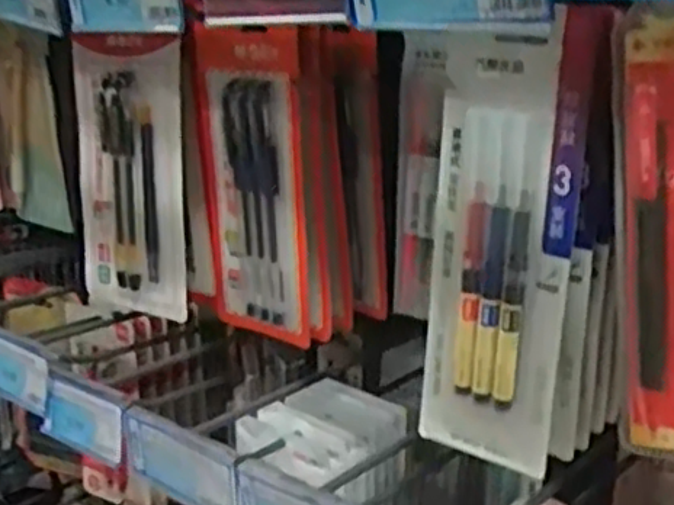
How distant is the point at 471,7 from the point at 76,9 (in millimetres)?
237

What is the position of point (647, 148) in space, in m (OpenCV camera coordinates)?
(0.116, -0.039, 0.332)

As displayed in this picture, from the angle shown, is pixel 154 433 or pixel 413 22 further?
pixel 154 433

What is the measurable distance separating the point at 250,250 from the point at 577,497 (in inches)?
9.62

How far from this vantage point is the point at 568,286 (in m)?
0.392

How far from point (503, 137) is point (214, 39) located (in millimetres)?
211

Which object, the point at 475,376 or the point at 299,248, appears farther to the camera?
the point at 299,248

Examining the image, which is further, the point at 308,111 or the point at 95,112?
the point at 95,112

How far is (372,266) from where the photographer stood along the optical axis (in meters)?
0.586

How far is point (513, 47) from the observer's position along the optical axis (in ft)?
1.243

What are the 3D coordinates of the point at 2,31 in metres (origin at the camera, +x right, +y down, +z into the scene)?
(-0.245, -0.162, 0.649)

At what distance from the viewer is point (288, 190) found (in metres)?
0.537

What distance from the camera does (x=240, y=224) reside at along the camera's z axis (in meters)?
0.557

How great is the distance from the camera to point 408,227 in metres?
0.532

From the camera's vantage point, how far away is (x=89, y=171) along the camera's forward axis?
24.48 inches

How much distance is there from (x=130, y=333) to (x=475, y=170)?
41.6 centimetres

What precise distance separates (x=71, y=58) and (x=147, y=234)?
5.06 inches

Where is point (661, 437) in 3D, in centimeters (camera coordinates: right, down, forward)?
(13.6, 7.8, 37.0)

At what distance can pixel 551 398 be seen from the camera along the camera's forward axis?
0.402m

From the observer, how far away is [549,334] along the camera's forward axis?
395 mm

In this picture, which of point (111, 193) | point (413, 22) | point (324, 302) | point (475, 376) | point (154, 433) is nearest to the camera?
point (413, 22)

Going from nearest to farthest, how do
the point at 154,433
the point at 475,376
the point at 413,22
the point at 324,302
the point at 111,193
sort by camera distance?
the point at 413,22 → the point at 475,376 → the point at 154,433 → the point at 324,302 → the point at 111,193

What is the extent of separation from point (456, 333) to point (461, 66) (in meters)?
0.121
